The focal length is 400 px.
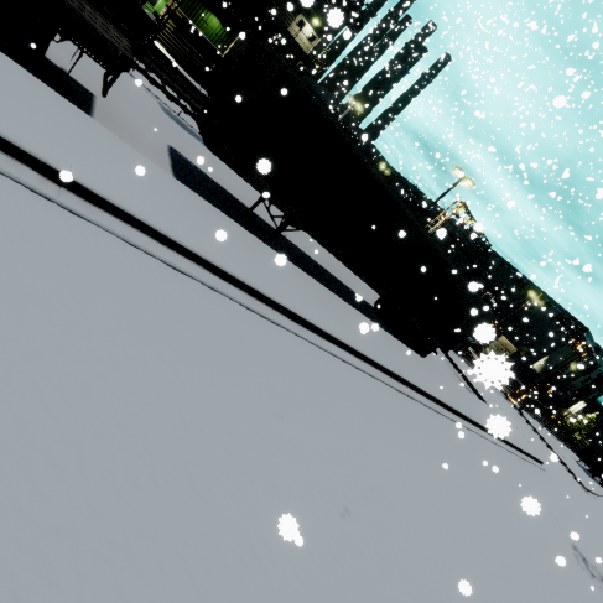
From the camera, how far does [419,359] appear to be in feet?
54.8

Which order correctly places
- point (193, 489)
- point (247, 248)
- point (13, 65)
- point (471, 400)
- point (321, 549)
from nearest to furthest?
point (193, 489), point (321, 549), point (13, 65), point (247, 248), point (471, 400)

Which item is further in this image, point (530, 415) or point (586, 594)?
point (530, 415)

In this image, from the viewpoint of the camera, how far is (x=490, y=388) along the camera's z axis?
37.5 metres

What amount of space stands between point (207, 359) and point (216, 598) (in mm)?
2685

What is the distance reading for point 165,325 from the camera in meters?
5.08

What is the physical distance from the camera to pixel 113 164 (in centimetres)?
655

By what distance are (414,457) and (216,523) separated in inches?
250

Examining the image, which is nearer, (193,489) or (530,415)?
(193,489)

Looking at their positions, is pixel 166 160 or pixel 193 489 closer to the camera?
pixel 193 489

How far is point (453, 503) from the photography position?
8.92 m

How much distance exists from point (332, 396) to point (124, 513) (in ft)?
16.7

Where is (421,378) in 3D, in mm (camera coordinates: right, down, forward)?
(4191, 2682, 14364)

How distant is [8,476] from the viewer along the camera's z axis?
258 centimetres

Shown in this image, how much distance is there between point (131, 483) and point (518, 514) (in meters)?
13.2

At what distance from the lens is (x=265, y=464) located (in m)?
4.78

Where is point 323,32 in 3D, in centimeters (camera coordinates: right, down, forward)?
(207, -2585, 3710)

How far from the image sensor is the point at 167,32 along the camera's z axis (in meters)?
26.4

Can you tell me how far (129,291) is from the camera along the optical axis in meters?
4.96

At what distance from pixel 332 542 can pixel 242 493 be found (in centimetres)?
142

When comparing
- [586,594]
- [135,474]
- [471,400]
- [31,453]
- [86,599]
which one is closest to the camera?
[86,599]

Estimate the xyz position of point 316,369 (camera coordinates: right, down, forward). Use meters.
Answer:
(0.28, 1.36, 8.05)

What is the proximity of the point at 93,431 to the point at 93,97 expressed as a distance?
9.61 meters
